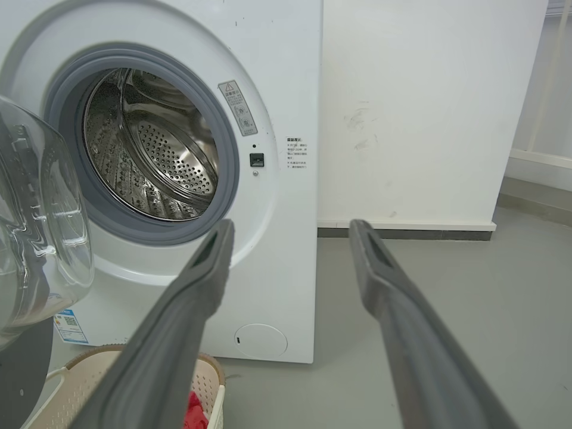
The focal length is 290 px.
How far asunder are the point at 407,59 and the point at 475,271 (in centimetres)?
71.4

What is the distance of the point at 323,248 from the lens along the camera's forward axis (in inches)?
43.97

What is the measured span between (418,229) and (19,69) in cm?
117.2

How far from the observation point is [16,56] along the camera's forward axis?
43.1 centimetres

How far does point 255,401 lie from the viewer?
606 millimetres

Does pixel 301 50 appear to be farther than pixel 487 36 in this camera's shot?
No

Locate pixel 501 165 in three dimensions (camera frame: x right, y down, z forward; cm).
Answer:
(74.2, -17.0, 99.9)

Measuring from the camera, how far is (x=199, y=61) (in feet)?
1.37

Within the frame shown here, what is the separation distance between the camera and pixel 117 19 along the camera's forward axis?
1.312 feet

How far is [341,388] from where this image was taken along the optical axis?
0.63 metres

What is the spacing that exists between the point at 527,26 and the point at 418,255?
0.77 metres

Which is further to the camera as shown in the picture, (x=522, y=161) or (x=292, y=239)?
(x=522, y=161)

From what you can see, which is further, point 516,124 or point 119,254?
point 516,124

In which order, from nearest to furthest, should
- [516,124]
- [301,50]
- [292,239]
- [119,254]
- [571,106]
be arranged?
[301,50]
[292,239]
[119,254]
[516,124]
[571,106]

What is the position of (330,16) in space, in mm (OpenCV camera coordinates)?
(131, -583, 851)

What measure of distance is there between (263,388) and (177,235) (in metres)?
0.38

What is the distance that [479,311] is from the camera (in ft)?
2.64

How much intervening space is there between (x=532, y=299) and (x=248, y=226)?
2.874 ft

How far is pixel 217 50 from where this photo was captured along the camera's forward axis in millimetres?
405

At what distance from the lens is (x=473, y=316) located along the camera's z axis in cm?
79.1

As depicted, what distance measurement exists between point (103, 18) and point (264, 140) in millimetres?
281

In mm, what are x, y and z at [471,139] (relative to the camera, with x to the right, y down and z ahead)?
(618, -251, 972)

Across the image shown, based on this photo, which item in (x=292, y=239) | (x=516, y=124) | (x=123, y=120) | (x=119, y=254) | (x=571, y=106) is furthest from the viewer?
(x=571, y=106)
